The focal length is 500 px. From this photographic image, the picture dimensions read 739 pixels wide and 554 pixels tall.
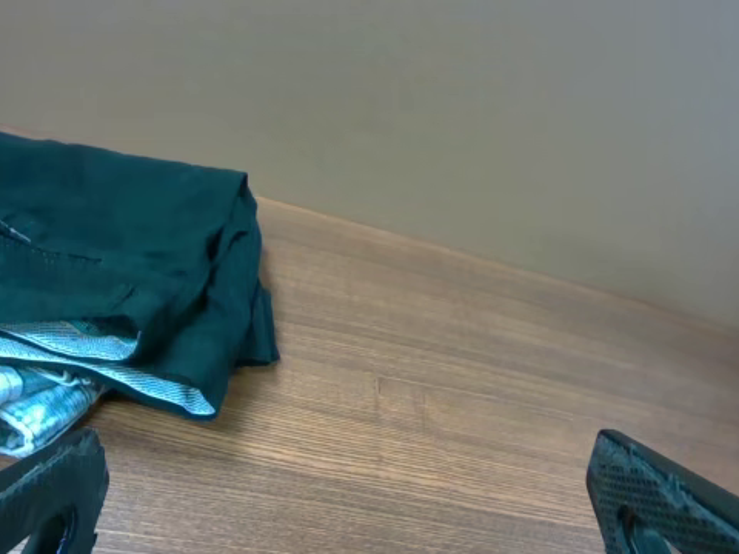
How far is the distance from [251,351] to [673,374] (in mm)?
466

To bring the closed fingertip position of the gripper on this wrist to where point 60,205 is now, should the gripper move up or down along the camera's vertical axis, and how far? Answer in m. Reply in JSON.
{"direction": "up", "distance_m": 0.084}

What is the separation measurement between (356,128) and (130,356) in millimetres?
405

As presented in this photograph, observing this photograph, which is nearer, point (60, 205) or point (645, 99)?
point (60, 205)

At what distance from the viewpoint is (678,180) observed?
604 millimetres

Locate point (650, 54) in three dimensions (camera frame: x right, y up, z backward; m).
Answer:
(0.295, 0.234, -0.531)

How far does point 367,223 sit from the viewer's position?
63.1cm

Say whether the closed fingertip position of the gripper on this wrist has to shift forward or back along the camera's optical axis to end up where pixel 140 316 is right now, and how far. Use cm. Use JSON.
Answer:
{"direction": "forward", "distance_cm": 14.7}

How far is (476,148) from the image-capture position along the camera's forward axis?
0.583 meters

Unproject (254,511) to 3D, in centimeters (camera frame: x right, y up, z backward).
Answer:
(-6.1, -12.4, -26.0)

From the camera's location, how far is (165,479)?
10.17 inches

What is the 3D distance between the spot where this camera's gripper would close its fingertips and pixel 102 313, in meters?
0.193

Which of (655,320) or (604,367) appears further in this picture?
(655,320)

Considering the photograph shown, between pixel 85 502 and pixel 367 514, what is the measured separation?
222mm

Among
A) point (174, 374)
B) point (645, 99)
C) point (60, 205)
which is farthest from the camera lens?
point (645, 99)

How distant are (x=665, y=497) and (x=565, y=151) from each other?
1.873 feet

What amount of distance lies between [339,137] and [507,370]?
0.316m

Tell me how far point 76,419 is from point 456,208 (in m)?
0.476

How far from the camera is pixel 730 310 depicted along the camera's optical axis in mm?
706

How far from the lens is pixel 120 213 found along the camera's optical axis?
0.367 m

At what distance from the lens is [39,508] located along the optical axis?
73 mm

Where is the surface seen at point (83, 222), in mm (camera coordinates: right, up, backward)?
(-199, 38, -338)

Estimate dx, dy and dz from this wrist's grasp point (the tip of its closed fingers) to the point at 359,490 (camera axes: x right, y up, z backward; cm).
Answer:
(-0.2, -9.2, -19.8)

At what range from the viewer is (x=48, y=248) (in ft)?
0.962

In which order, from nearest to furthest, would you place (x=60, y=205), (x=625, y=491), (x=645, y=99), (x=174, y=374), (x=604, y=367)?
(x=625, y=491)
(x=174, y=374)
(x=60, y=205)
(x=604, y=367)
(x=645, y=99)

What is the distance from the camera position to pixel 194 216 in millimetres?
388
